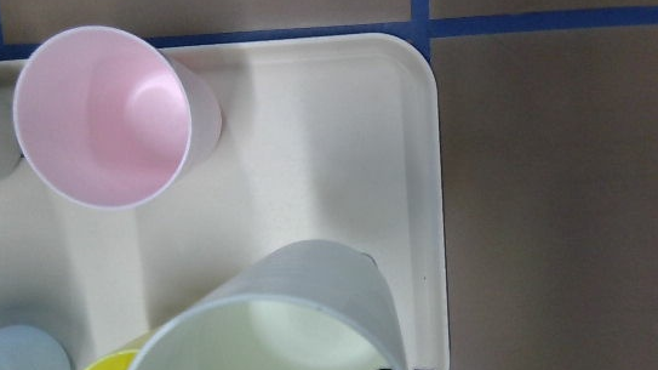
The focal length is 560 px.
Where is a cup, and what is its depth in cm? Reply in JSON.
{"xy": [114, 117], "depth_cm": 30.1}
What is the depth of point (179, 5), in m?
0.312
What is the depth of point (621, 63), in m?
0.312
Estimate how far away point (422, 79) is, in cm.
30.8
